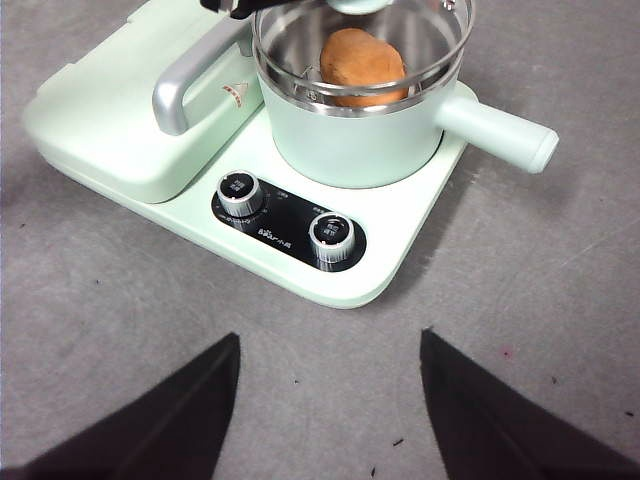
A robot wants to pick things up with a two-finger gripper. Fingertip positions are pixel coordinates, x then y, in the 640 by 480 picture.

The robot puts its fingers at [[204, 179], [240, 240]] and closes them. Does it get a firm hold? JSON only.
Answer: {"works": false, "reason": "slips"}

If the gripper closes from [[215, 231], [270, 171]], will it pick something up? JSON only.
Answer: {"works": false, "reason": "blocked"}

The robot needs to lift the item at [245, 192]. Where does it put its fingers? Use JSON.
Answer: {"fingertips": [[222, 166], [263, 234]]}

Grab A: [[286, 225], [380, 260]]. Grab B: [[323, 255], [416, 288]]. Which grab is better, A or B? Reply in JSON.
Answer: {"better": "A", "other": "finger_hits_object"}

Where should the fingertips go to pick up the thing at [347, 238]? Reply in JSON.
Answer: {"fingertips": [[296, 244], [368, 239]]}

